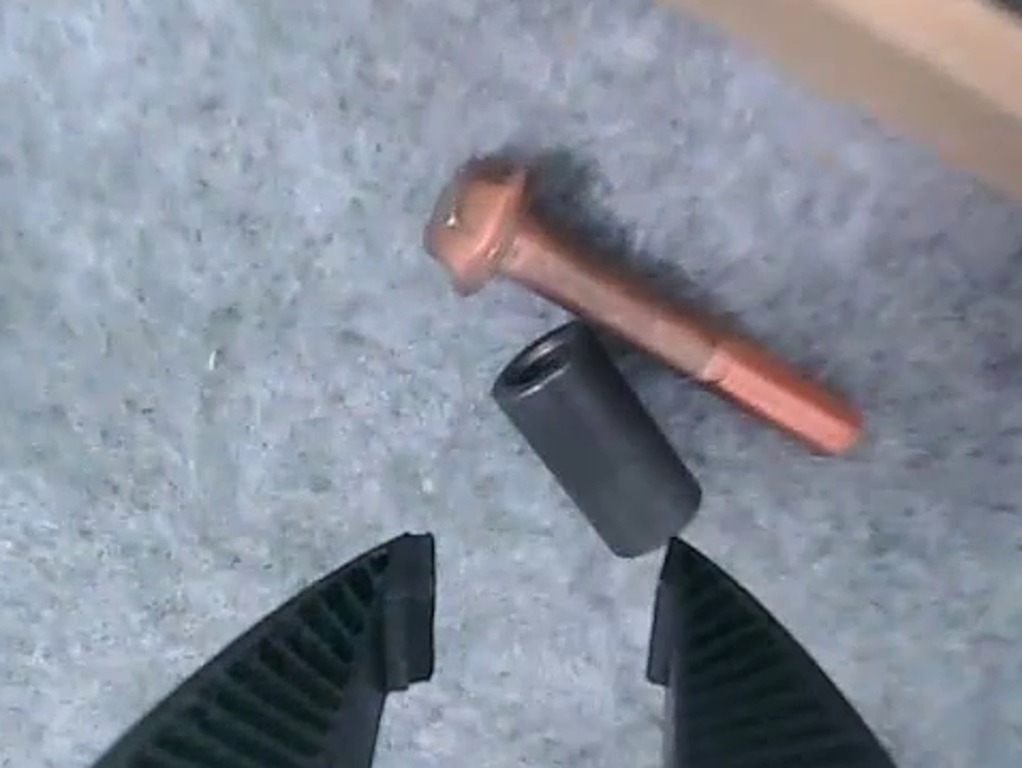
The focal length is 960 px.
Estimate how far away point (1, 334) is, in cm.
15.1
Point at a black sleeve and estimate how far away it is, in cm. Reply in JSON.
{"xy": [595, 439], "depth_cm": 14.3}
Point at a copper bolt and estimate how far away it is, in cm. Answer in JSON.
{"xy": [633, 321], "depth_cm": 14.2}
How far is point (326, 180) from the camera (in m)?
0.144
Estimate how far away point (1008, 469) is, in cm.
16.4
